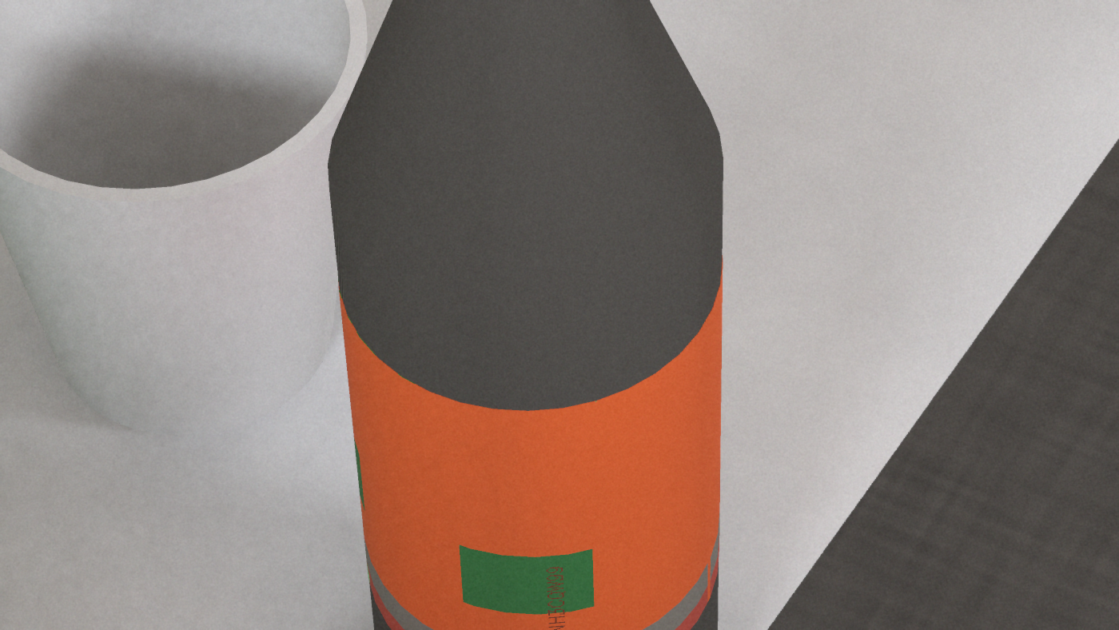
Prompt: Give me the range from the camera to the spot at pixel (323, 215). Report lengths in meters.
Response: 0.703 meters

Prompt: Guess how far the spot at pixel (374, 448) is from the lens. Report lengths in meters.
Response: 0.620 meters

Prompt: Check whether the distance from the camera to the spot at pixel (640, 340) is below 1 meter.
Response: yes

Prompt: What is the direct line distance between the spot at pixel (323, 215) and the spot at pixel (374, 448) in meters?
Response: 0.092 meters

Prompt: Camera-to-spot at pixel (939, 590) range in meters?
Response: 0.710 meters

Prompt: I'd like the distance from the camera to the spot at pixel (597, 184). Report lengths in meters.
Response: 0.566 meters

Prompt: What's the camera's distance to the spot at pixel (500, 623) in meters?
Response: 0.633 meters

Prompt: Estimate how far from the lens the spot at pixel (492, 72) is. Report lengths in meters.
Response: 0.554 meters

